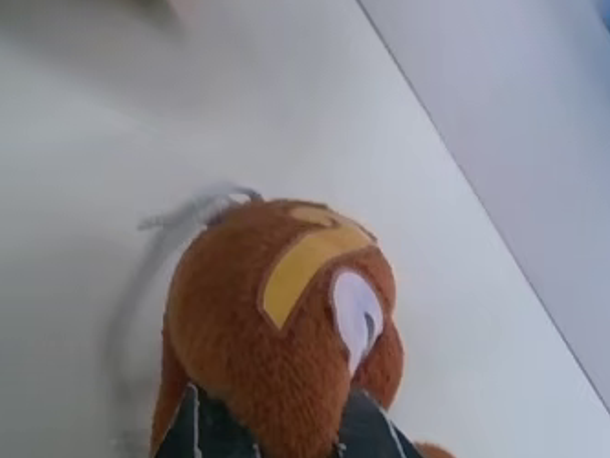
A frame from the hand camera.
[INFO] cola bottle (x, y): Not in this picture.
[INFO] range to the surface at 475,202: 24 cm.
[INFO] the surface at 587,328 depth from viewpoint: 25 cm.
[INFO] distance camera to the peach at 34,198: No peach in this image.
